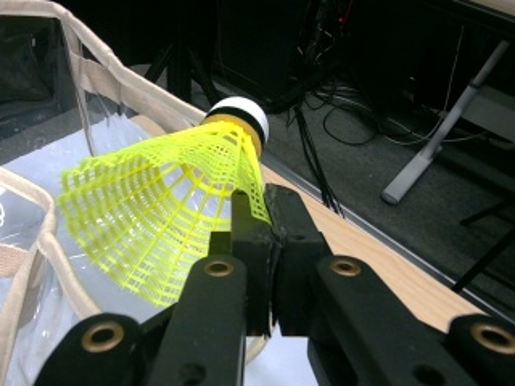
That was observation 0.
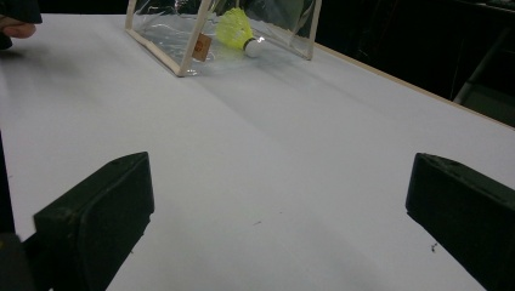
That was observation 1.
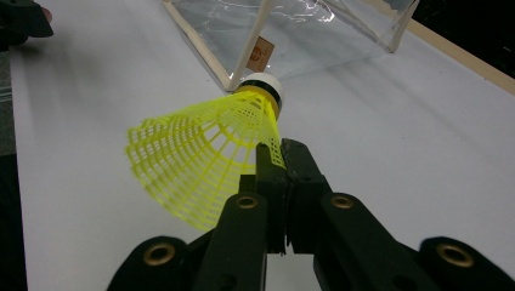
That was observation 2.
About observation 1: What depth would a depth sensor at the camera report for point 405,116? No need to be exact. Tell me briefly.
Estimated at 34cm.
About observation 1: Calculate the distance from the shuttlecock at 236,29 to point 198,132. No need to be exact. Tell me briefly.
Around 26cm, point to point.
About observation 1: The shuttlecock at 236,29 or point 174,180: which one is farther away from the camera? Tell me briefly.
The shuttlecock at 236,29 sits farther back.
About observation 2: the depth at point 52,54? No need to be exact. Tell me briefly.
It's 27cm away.
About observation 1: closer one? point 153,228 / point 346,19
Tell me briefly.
Point 153,228, I think.
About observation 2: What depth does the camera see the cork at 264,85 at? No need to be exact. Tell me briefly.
Approximately 11cm.
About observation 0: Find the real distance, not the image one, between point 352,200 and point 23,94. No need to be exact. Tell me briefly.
Estimated: 125cm.
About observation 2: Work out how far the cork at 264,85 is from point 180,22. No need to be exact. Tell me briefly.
That's roughly 27cm.
